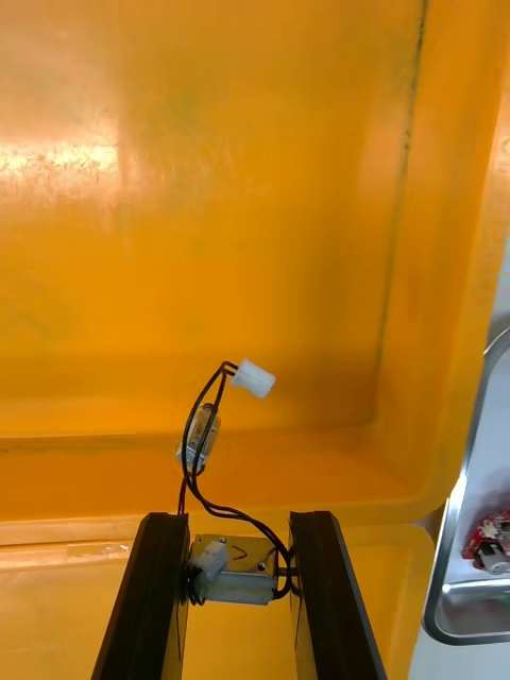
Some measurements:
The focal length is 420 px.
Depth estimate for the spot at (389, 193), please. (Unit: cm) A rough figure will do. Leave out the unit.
23

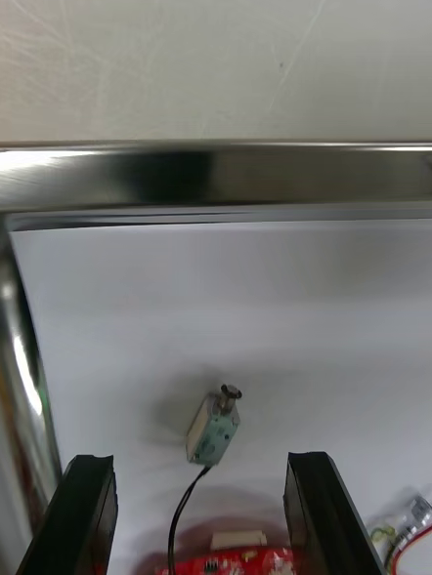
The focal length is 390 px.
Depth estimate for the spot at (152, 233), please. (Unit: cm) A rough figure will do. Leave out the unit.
10

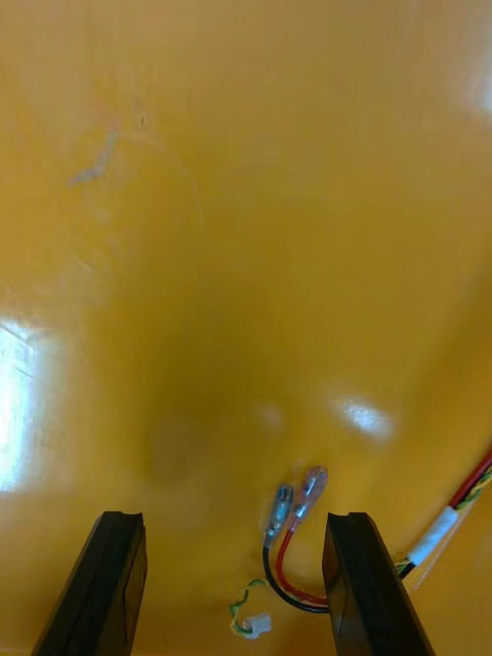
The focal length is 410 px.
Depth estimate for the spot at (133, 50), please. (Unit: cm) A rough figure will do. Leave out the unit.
8

